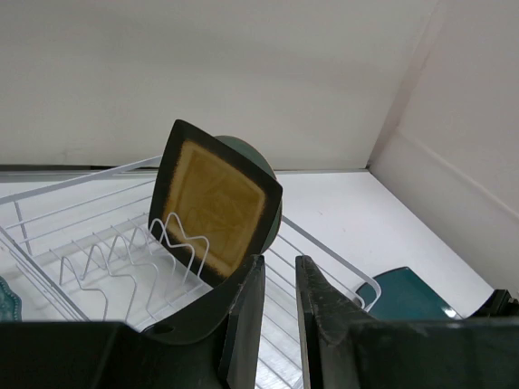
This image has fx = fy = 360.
the square mustard-yellow plate @ 216,203 horizontal side vs hand:
left
forward gap from the gripper tips along the gripper's pointing direction to the square mustard-yellow plate @ 216,203 (cm):
23.4
